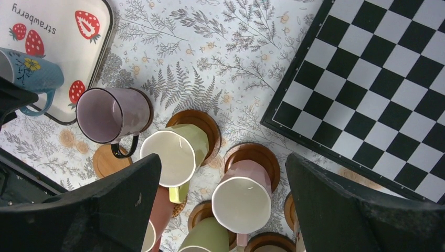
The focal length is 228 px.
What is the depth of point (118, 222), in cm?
9.0
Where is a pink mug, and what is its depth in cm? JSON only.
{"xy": [244, 191], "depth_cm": 31.7}
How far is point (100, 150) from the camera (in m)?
0.471
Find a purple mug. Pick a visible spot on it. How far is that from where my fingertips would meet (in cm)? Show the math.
Where the fingertips would meet: pixel (223, 156), depth ~ 14.9 cm
Purple mug: pixel (107, 113), depth ~ 42.7 cm
Forward = object depth - fingertip depth = 42.7 - 14.9 = 27.8 cm
Right of the fingertips ~ -22.1 cm
Down from the fingertips ~ -4.7 cm
Total distance = sqrt(forward**2 + right**2 + down**2) = sqrt(27.8**2 + (-22.1)**2 + (-4.7)**2) = 35.8 cm
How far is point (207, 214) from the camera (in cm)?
44.3
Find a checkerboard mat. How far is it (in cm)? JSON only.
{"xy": [377, 79], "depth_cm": 33.9}
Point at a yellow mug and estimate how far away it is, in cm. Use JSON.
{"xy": [175, 152], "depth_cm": 38.6}
